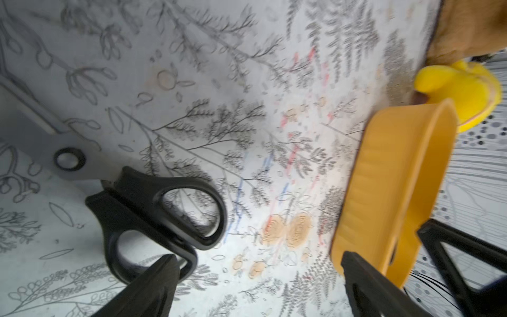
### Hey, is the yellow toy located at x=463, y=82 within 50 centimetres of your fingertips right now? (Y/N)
Y

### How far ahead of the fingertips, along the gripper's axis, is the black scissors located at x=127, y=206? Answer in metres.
0.007 metres

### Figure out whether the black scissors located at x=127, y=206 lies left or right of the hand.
left

